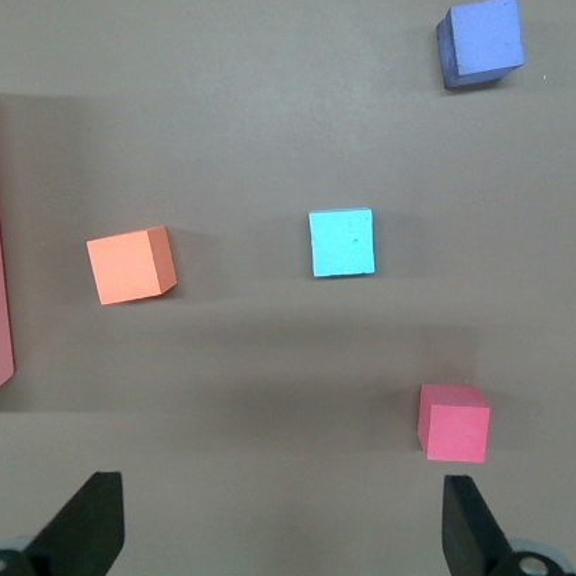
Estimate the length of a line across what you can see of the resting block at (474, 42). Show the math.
True size ≈ 7.3 cm
Endpoints: (439, 49), (521, 35)
Size in pixels = √((521 − 439)² + (49 − 35)²) = 83 px
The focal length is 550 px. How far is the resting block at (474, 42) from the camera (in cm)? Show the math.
Distance from the camera = focal length × true size ÷ size in pixels = 550 × 7.3 ÷ 83 = 48.4 cm
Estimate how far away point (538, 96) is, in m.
0.537
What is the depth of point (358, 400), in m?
0.593
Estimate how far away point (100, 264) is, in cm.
51.0
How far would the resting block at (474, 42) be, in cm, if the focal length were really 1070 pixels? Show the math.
Distance from the camera = focal length × true size ÷ size in pixels = 1070 × 7.3 ÷ 83 = 94.1 cm
